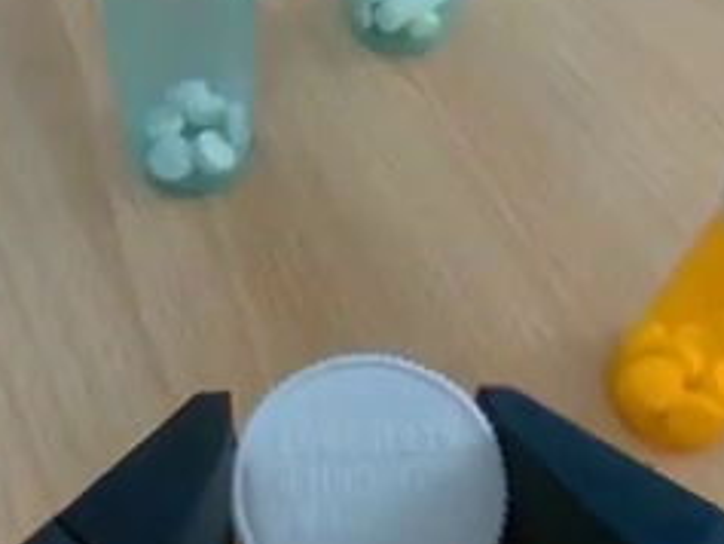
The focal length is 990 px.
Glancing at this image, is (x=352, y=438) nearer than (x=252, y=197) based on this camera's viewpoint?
Yes

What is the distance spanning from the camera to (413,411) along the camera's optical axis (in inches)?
3.81

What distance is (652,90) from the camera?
206 millimetres

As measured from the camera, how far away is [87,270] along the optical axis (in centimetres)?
17.2

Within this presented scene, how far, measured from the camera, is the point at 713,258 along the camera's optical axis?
0.13 metres

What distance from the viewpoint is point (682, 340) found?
151mm

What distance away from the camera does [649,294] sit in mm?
184

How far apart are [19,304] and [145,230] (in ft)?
0.09

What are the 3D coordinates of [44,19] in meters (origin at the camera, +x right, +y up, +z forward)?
(-0.066, 0.052, 0.198)

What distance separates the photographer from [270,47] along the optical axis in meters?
0.20

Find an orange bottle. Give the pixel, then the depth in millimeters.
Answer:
[374,502], 92 millimeters

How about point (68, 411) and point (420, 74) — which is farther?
point (420, 74)

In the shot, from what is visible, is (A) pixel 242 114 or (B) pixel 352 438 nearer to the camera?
(B) pixel 352 438

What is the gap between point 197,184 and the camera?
0.18 metres

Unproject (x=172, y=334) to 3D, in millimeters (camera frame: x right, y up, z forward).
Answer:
(-33, -11, 169)

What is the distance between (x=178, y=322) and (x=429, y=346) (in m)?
0.04

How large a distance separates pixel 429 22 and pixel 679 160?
0.06 meters

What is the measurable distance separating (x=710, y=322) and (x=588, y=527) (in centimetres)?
7.2
